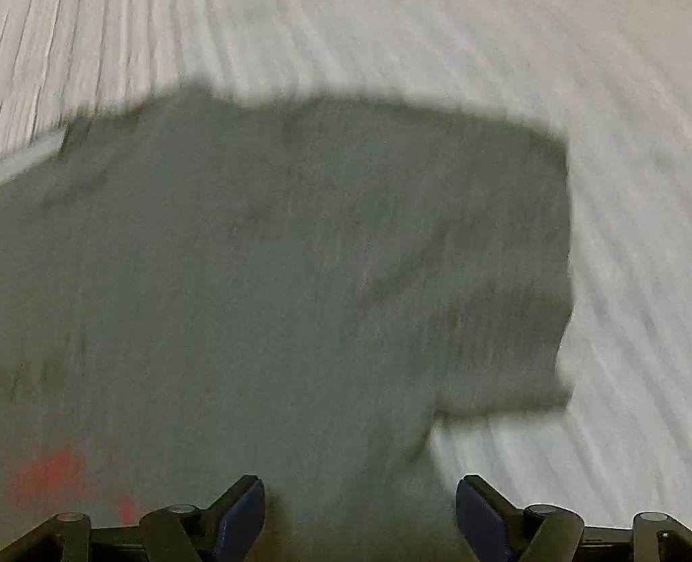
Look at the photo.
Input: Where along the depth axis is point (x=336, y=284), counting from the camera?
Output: 185 mm, roughly.
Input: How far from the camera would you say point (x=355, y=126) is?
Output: Somewhere near 229 mm.
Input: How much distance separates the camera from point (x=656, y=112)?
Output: 256 mm or so.
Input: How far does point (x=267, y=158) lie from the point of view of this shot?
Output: 218 mm, roughly.
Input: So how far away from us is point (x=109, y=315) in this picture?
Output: 178 mm from the camera.
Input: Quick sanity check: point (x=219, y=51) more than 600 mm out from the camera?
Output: No.
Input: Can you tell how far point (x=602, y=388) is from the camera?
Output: Close to 168 mm.
